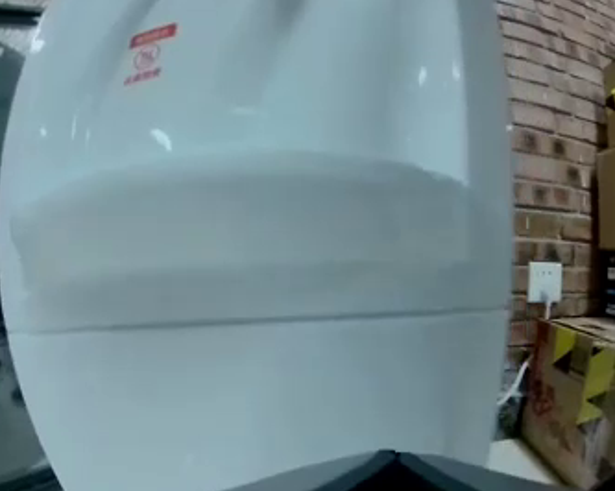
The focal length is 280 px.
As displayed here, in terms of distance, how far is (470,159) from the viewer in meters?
0.109

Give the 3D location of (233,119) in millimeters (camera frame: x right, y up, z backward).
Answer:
(-40, 66, -150)

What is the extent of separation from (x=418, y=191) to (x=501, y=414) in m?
0.610

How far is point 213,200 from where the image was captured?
0.401ft

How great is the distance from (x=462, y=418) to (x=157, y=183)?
19.7 cm

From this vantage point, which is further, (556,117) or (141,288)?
(556,117)

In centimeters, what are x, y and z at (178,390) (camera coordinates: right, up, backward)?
(-6.5, -6.4, -12.2)

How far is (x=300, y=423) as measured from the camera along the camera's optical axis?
0.373ft

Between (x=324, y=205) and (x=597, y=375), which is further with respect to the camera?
(x=597, y=375)

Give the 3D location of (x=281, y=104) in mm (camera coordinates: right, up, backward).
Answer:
(-15, 73, -147)

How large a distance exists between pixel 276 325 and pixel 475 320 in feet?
0.289

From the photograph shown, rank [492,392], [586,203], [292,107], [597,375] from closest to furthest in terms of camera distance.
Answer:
[492,392], [292,107], [597,375], [586,203]

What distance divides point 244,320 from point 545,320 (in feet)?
1.903

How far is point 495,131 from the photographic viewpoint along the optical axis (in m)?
0.109

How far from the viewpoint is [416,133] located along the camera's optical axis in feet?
0.403

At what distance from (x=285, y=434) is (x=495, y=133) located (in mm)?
173

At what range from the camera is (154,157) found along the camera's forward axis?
153mm

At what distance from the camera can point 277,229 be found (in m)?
0.116

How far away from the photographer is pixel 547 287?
0.438 m

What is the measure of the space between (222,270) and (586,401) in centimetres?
53.1

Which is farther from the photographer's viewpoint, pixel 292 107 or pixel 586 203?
pixel 586 203

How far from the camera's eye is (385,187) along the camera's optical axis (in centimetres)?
11.3

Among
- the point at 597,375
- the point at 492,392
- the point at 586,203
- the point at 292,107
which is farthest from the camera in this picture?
the point at 586,203
